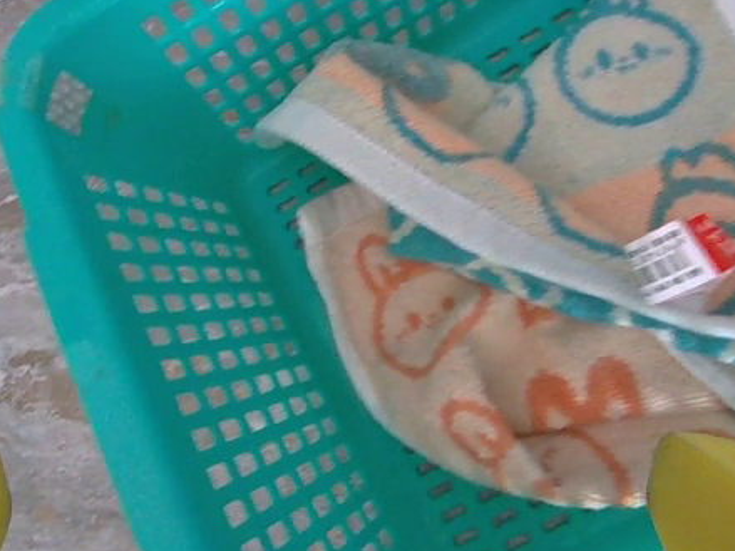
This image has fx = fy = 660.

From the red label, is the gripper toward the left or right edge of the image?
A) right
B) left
B
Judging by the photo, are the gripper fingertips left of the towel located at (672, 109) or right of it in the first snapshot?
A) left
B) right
A
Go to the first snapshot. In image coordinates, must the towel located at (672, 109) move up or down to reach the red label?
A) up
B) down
B
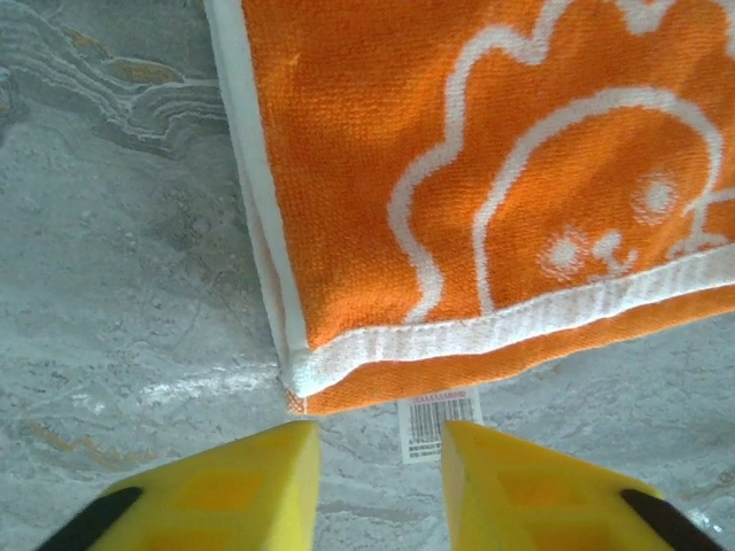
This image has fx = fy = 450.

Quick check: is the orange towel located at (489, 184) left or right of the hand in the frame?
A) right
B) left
A
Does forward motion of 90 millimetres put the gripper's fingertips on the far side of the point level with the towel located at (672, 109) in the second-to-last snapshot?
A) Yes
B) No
B
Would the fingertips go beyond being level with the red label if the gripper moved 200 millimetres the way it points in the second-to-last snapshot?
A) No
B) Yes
B
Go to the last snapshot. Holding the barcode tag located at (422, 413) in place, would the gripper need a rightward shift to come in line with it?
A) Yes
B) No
A
